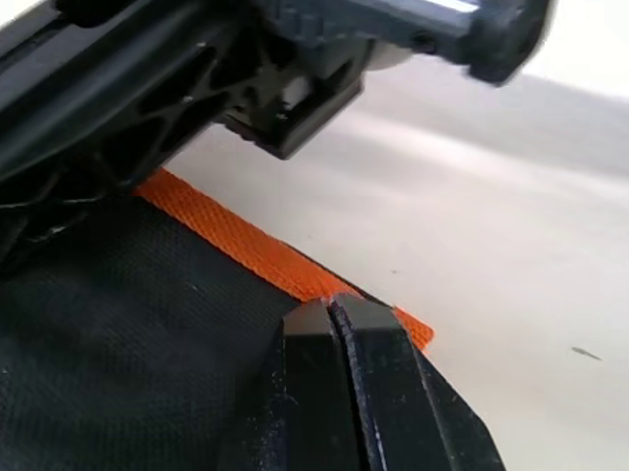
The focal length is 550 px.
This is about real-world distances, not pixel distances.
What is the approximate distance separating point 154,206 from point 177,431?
0.050 meters

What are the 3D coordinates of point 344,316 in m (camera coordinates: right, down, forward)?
(0.004, 0.012, 0.081)

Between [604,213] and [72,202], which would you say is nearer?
[72,202]

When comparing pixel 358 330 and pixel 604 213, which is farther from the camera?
pixel 604 213

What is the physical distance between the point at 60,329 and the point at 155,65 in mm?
45

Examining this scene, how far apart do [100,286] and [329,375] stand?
4.9 cm

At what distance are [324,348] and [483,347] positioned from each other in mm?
54

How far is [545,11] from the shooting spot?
85 mm

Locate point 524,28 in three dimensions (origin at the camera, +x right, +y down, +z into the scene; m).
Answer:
(0.030, -0.030, 0.081)

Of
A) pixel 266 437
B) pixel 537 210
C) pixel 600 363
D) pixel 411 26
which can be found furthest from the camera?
pixel 537 210

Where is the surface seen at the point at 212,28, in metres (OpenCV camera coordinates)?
(-0.017, -0.034, 0.090)

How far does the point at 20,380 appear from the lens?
0.258ft

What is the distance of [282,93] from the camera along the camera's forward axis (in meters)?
0.110

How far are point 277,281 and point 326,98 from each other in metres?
0.040

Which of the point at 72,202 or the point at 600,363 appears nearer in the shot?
the point at 72,202

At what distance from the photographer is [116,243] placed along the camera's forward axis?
4.05 inches

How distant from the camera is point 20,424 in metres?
0.074

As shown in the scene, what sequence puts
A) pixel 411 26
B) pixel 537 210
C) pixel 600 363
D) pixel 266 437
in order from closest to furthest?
pixel 266 437 → pixel 411 26 → pixel 600 363 → pixel 537 210

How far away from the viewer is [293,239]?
128 mm

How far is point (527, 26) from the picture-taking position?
0.265 feet

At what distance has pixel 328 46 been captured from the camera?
100 millimetres

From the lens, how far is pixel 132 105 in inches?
3.28
